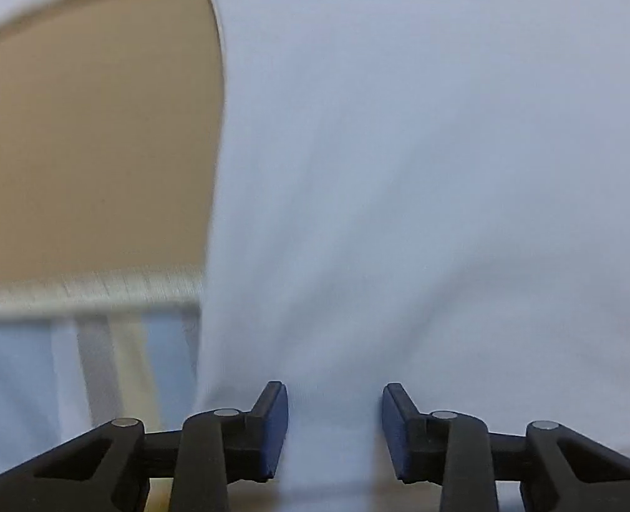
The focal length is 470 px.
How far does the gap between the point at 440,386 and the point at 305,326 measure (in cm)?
4.9

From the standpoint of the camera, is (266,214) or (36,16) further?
(36,16)

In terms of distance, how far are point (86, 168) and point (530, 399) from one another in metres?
0.198

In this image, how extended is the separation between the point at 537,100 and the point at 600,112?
3.6 centimetres

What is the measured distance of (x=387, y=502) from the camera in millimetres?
134

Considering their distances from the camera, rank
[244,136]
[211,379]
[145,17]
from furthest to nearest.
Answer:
[145,17]
[244,136]
[211,379]

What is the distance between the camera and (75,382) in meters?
0.146

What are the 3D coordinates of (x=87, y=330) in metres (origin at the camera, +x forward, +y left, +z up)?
(0.153, 0.083, -0.026)

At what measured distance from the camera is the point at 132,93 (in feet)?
0.653

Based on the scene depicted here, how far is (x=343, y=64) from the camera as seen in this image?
19.0 cm

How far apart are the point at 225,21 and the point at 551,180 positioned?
174 millimetres

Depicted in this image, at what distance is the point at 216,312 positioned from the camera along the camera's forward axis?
149 mm

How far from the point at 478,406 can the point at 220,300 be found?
9.3 cm

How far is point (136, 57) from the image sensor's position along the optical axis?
0.691 feet

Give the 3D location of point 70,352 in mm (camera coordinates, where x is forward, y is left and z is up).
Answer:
(150, 89, -34)

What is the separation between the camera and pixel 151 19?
22.5 cm

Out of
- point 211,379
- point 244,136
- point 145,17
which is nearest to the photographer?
point 211,379

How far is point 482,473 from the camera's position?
7.4cm

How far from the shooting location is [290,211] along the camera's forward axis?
16.4cm

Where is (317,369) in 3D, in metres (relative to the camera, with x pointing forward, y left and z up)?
(0.147, -0.001, -0.036)

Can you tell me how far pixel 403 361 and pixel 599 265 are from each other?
3.46 inches

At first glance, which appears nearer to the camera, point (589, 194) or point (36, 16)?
point (589, 194)
